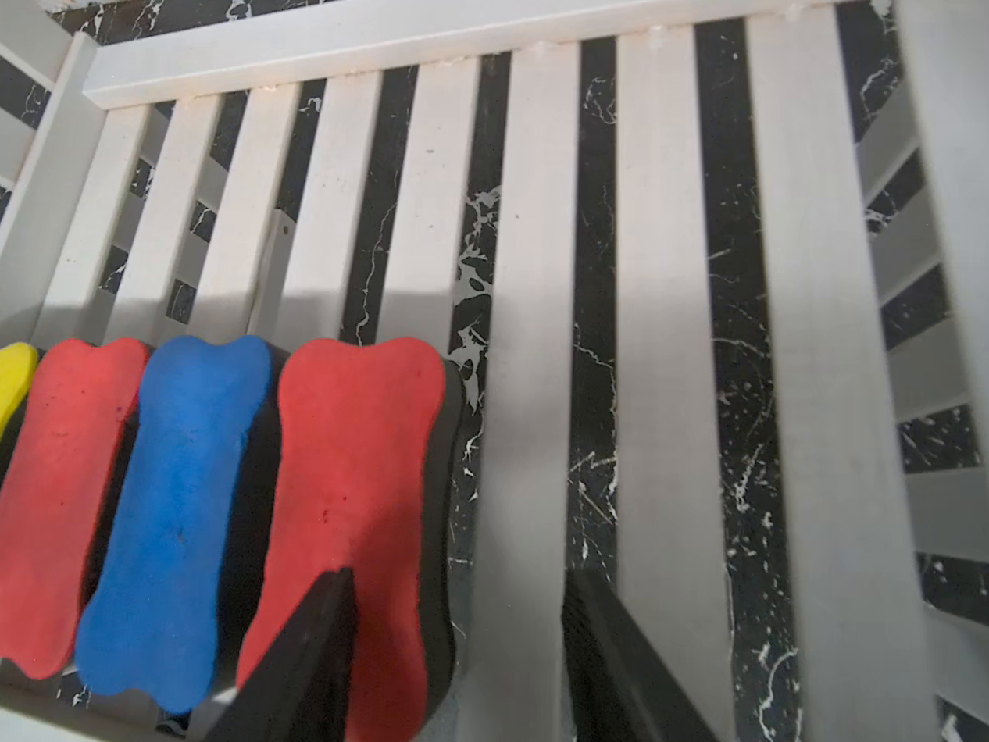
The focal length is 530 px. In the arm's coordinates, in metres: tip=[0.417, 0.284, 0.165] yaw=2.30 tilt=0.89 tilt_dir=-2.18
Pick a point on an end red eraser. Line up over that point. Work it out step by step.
End red eraser: at (361, 472)
Where the gripper would land: (487, 588)
Error right in the image ≈ -0.018 m
Error up in the image ≈ 0.020 m
Image right, in the arm's axes = (cos(yaw), sin(yaw)) = (cos(2.30), sin(2.30)) = (-0.666, 0.746)
Image up, in the arm's axes = (-sin(yaw), cos(yaw)) = (-0.746, -0.666)
Move = error right × image right + error up × image up = -0.018 × (-0.666, 0.746) + 0.020 × (-0.746, -0.666) = (-0.003, -0.027) m
New position = tip + move = (0.417, 0.284) + (-0.003, -0.027) = (0.414, 0.257) m
Length of the move = √((-0.003)² + (-0.027)²) = 0.027 m
Already lined up (within 0.02 m)? 0.027 ≥ 0.02, so no
